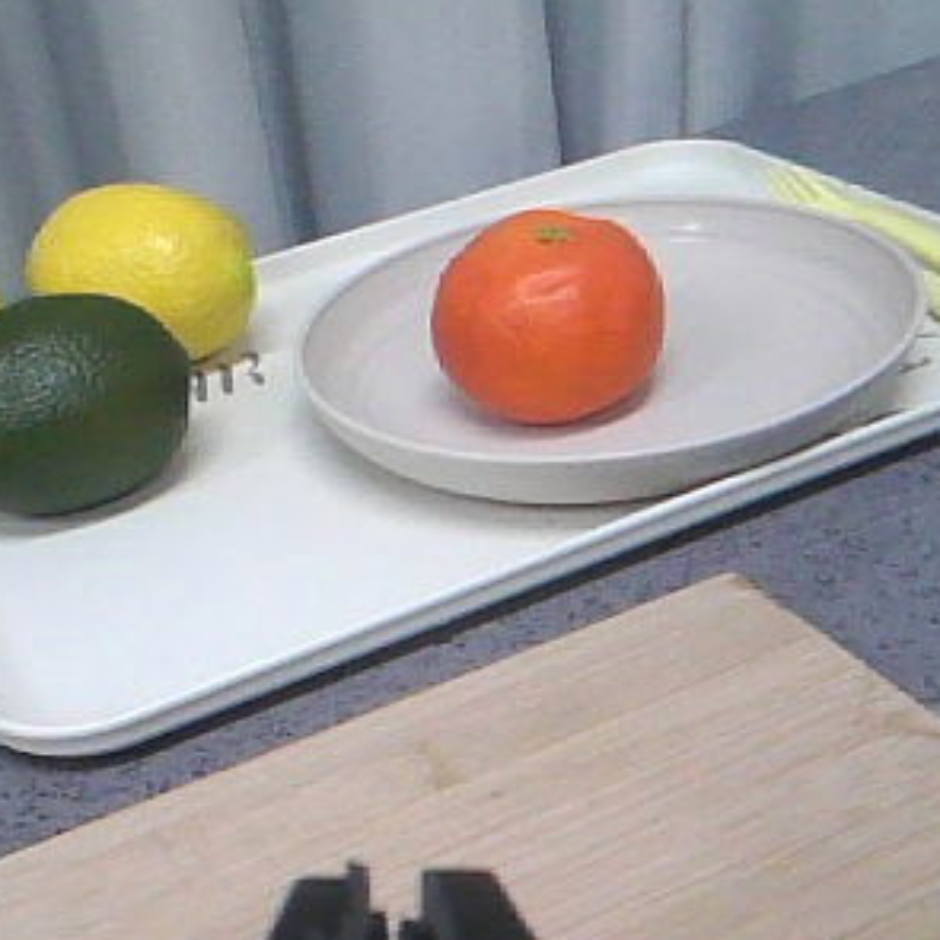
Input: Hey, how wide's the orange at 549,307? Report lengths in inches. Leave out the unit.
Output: 2.7
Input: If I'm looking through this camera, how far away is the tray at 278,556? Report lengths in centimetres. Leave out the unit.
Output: 45.1
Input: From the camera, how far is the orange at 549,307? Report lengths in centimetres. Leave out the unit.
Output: 45.4
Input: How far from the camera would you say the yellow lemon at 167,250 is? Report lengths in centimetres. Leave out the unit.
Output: 52.8
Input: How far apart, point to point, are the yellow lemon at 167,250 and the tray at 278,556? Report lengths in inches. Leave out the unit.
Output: 5.4
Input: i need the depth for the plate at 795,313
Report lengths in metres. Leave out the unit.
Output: 0.532
